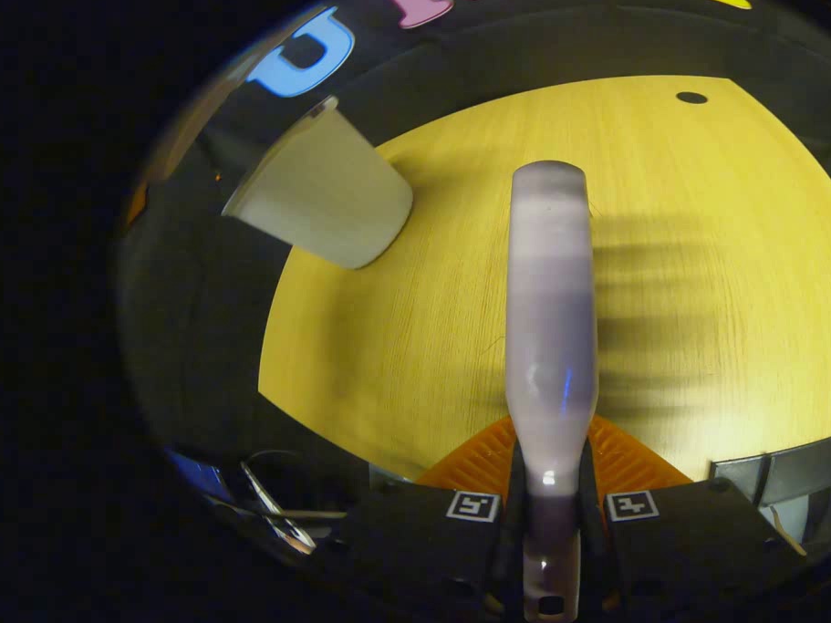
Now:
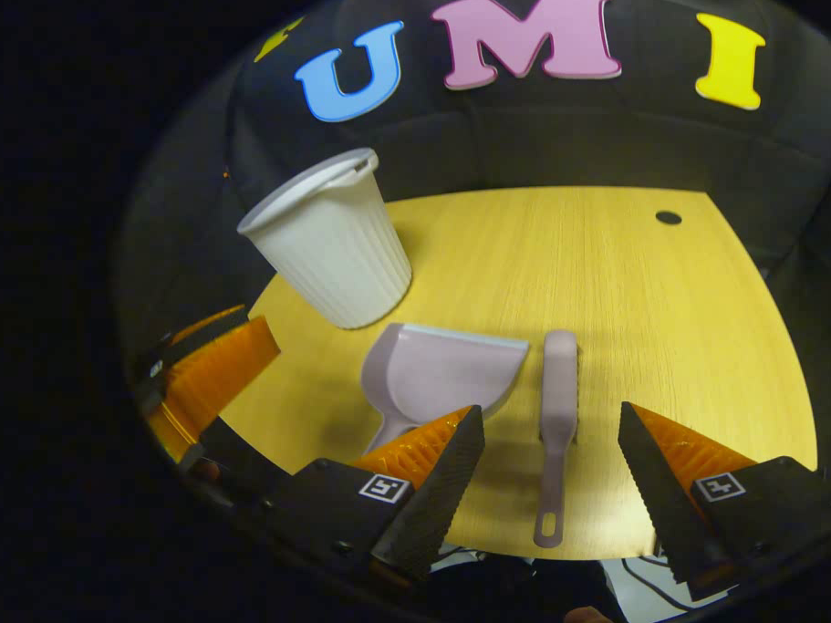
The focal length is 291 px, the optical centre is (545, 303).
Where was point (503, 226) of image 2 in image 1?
[505, 130]
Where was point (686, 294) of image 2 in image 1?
[728, 169]
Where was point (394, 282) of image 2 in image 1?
[392, 209]
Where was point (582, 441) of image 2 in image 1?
[616, 355]
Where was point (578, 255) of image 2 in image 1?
[591, 140]
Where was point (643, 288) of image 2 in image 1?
[674, 165]
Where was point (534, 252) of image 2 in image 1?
[540, 145]
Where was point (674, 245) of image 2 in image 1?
[704, 122]
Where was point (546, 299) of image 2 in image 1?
hidden
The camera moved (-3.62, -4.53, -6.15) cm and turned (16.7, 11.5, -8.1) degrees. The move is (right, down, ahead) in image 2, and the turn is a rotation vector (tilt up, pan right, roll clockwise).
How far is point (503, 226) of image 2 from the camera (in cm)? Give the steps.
In image 1: (505, 130)
Lens distortion: too large to triangulate
Depth by eye ≈ 49.8 cm
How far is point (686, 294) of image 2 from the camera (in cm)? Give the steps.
In image 1: (728, 169)
Lens distortion: too large to triangulate
Depth by eye ≈ 37.9 cm
